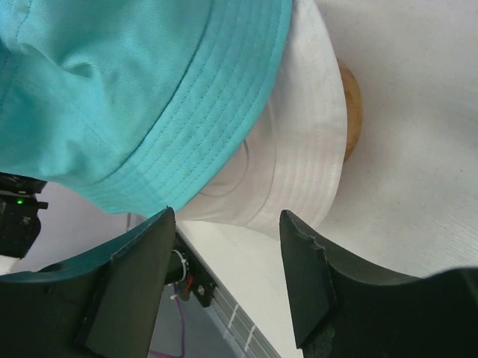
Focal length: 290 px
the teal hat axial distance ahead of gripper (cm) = 5.8
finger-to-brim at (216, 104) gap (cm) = 6.6
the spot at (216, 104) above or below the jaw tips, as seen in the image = above
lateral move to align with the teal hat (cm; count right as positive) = -5.5
